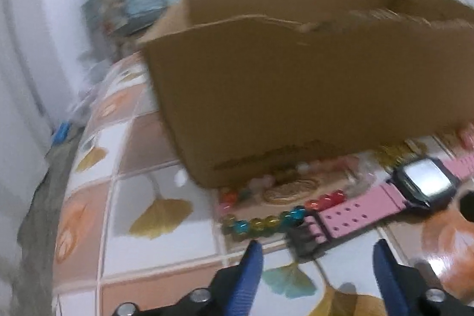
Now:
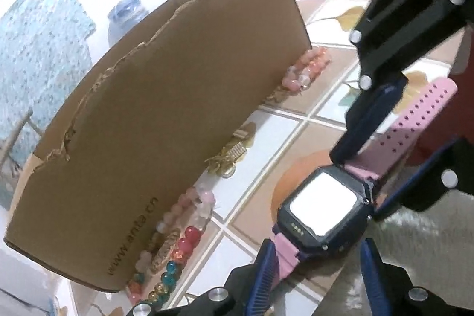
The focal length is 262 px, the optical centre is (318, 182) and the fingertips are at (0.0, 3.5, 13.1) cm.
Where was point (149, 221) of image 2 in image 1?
[296, 155]
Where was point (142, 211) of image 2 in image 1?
[298, 142]
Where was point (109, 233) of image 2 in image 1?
[253, 136]
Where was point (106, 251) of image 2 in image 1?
[231, 147]
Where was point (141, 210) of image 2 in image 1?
[299, 140]
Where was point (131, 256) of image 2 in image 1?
[249, 169]
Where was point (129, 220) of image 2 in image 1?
[281, 140]
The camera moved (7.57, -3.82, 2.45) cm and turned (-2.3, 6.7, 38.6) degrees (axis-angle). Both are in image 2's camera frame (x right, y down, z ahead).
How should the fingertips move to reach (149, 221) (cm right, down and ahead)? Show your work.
Same point in image 1: (296, 155)
Lens distortion: too large to triangulate
Depth by eye ≈ 16.3 cm
Right of the camera ≈ -12.5 cm
Down from the camera ≈ 2.8 cm
Offset = (right, down, depth) − fingertips = (-12.5, 2.8, 16.3) − (0.0, 3.5, 13.1) = (-12.5, -0.7, 3.2) cm
If I closed now, would that point be between the fingertips? no
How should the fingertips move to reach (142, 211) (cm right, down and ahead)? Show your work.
Same point in image 1: (298, 142)
Lens distortion: too large to triangulate
Depth by eye ≈ 15.6 cm
Right of the camera ≈ -12.6 cm
Down from the camera ≈ 2.1 cm
Offset = (right, down, depth) − fingertips = (-12.6, 2.1, 15.6) − (0.0, 3.5, 13.1) = (-12.6, -1.4, 2.5) cm
If I closed now, would that point be between the fingertips? no
